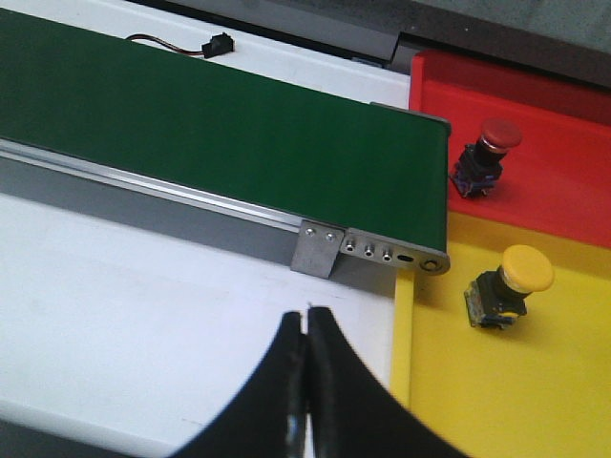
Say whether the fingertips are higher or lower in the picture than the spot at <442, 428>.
Higher
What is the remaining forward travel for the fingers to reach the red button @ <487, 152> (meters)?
0.326 m
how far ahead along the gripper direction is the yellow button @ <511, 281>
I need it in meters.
0.199 m
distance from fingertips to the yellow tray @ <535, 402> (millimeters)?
310 mm
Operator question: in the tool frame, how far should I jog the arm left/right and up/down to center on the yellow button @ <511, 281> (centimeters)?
14.7 cm to the right / 8.9 cm down
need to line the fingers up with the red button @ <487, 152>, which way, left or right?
Right
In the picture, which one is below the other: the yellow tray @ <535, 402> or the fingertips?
The yellow tray @ <535, 402>
